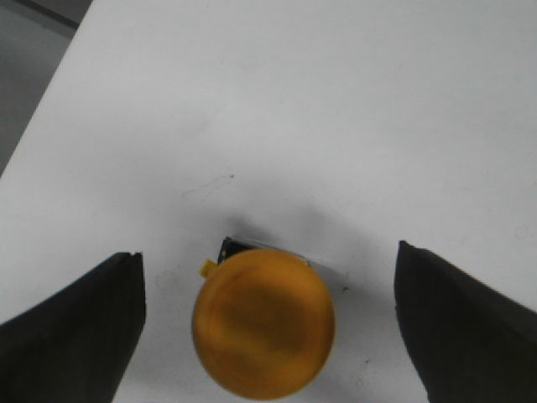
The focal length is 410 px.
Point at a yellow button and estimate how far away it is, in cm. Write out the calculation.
Location: (263, 318)
Endpoints: (192, 324), (334, 324)
Size in the image = 334 - 192 = 142 px
Actual size ≈ 3.8 cm
Distance = focal length · actual size / size in the image = 410 · 3.8 / 142 = 11.0 cm
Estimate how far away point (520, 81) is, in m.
0.201
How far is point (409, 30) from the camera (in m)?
0.200
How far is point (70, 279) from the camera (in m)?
0.180
